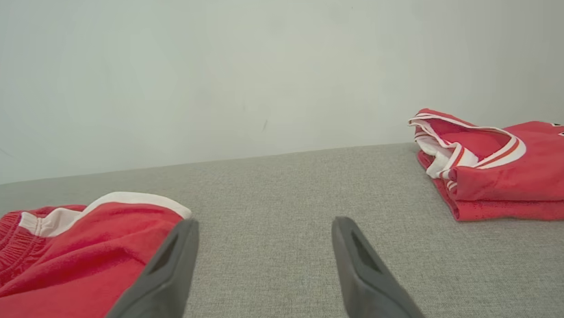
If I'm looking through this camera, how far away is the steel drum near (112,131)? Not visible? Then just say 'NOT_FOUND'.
NOT_FOUND

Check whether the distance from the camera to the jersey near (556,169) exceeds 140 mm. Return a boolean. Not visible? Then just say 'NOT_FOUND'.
True.

